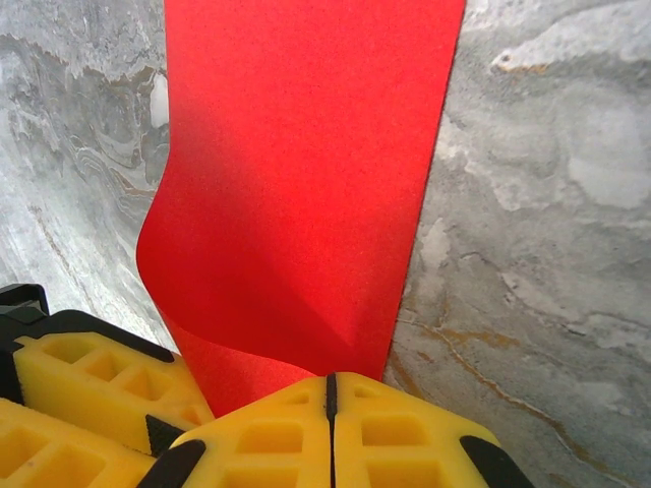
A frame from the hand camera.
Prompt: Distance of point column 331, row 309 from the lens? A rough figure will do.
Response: 10cm.

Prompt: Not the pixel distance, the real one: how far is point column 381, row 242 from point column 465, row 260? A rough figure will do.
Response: 2cm.

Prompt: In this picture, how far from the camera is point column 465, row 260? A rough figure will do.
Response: 7cm.

